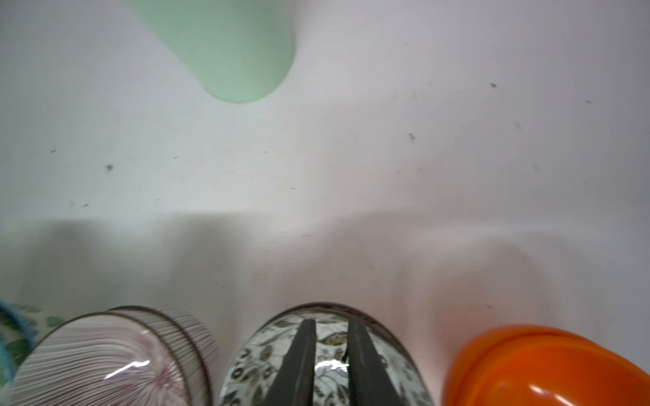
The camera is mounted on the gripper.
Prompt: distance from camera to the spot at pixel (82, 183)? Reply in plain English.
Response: Looks like 224 millimeters.

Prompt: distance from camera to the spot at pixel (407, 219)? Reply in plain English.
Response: Looks like 195 millimeters.

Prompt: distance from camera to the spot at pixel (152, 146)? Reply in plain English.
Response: Looks like 224 millimeters.

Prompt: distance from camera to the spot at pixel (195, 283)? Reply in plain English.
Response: Looks like 200 millimeters.

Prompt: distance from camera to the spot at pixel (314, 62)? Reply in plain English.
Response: Looks like 225 millimeters.

